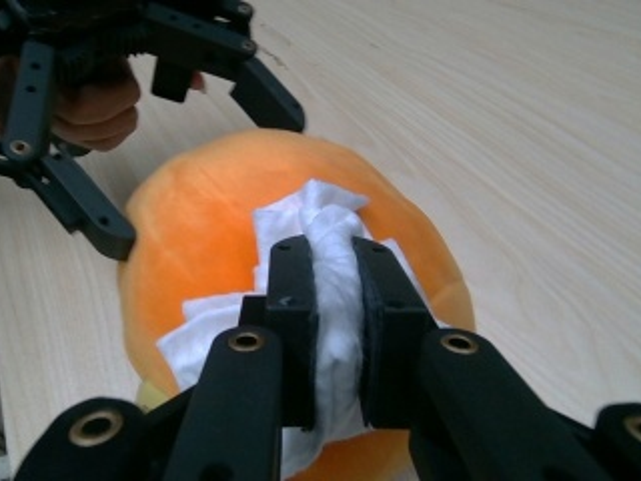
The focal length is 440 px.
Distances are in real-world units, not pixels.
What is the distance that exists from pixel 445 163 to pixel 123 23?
0.666 ft

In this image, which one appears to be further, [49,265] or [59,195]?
[49,265]

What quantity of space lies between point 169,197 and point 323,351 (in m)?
0.081

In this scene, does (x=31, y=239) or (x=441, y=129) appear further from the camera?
(x=441, y=129)

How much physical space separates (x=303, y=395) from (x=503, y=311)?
0.169 m

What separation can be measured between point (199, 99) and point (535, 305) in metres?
0.288

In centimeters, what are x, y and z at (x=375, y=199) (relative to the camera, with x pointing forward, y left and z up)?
(13.9, -1.7, 1.3)

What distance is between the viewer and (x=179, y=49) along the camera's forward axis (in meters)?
0.189

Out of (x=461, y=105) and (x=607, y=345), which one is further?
(x=461, y=105)

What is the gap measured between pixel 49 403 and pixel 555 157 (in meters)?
0.319

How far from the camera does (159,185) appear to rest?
14.2 cm

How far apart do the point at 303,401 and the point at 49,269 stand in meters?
0.231

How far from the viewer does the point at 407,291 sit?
80 mm

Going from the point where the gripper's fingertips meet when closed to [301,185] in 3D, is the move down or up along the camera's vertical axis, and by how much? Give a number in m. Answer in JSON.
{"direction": "up", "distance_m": 0.023}

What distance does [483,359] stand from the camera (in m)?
0.065

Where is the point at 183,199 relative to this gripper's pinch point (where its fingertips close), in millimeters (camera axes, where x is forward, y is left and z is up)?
(18, 41, 19)

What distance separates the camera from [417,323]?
74 millimetres

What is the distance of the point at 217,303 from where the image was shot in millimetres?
98

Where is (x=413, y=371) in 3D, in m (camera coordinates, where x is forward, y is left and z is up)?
(0.075, -0.016, -0.022)

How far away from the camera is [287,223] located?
0.117 m

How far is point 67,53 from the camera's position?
0.162 metres

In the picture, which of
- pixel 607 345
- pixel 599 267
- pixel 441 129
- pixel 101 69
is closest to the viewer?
pixel 101 69

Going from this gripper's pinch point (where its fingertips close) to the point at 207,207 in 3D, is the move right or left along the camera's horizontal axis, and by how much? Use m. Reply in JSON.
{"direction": "left", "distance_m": 0.032}

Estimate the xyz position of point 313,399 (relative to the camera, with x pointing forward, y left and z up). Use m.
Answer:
(0.077, 0.001, -0.028)

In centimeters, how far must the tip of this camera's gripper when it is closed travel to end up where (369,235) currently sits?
1.7

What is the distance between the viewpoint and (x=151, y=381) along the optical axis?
4.68 inches

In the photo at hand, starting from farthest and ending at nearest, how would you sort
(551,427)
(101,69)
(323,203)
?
(101,69), (323,203), (551,427)
